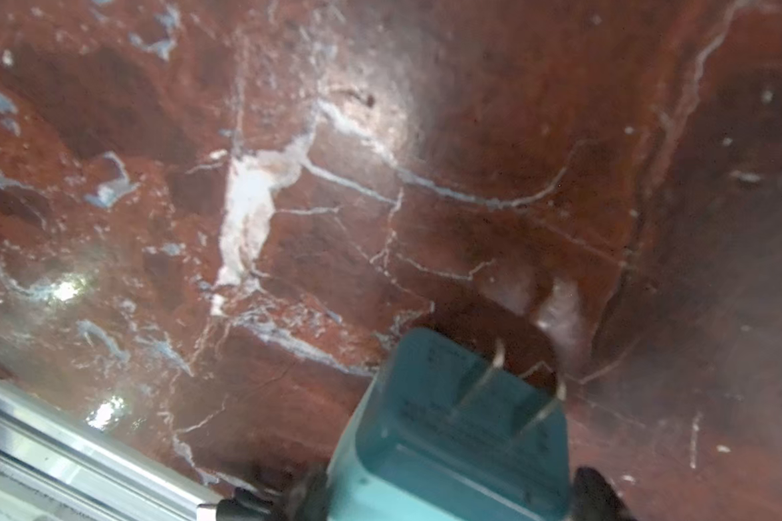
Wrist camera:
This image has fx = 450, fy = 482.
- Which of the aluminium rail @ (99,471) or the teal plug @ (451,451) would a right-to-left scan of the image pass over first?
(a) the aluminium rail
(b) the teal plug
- b
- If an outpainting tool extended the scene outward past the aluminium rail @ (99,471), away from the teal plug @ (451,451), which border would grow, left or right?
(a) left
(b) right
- a
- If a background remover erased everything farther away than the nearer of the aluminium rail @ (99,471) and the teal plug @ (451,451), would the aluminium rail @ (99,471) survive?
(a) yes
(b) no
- b
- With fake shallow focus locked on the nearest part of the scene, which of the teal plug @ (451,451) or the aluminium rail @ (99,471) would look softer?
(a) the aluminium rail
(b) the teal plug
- a
